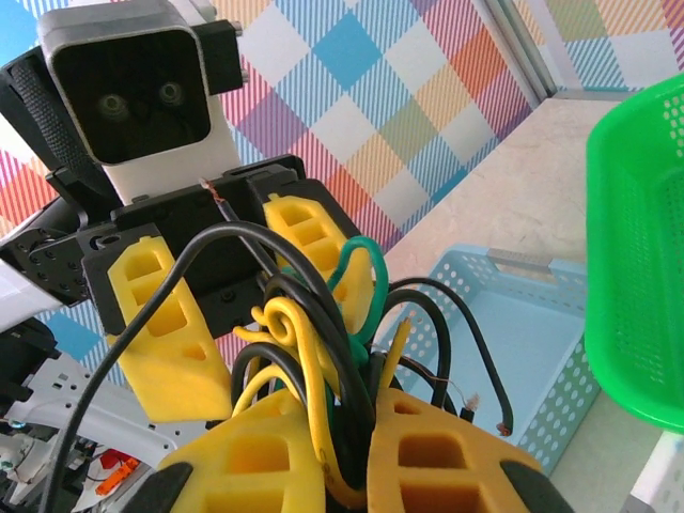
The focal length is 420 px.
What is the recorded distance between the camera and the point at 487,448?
0.066 metres

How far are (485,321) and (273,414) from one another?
19.08 inches

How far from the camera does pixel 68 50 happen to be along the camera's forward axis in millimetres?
115

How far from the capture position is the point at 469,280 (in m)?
0.545

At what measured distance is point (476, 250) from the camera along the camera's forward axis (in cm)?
49.3

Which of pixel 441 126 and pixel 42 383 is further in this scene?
pixel 441 126

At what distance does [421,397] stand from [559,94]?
61.3cm

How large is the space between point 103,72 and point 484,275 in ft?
1.551

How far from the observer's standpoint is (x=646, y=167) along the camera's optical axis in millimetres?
466

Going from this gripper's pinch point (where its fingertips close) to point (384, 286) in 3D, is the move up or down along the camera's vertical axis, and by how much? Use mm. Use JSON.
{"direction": "up", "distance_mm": 28}

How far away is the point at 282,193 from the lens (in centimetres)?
16.5

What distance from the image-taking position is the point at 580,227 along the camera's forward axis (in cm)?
51.8

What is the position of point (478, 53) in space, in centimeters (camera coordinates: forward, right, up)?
(74.9, 25.4, 36.7)

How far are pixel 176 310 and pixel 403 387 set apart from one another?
0.447 metres

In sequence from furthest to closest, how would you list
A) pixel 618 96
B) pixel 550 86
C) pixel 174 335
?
pixel 550 86, pixel 618 96, pixel 174 335

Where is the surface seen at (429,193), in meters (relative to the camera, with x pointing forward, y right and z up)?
(0.825, 0.181, 0.126)

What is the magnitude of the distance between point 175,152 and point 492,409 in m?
0.409

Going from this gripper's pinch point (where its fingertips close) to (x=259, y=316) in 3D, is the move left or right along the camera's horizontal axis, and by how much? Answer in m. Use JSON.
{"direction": "left", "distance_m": 0.019}

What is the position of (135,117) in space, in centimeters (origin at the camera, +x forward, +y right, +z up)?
(14.0, -6.8, 4.7)

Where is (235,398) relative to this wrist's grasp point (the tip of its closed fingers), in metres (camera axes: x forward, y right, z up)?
(0.014, -0.027, -0.001)

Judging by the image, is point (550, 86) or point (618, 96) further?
point (550, 86)

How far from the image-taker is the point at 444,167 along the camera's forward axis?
0.813 metres

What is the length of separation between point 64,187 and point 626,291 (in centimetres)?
42.1

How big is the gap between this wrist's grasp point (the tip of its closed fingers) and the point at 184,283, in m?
0.067

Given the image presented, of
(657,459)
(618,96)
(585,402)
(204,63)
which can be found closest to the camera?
(204,63)

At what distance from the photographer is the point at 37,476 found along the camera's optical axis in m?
1.174

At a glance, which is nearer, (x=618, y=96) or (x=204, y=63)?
(x=204, y=63)
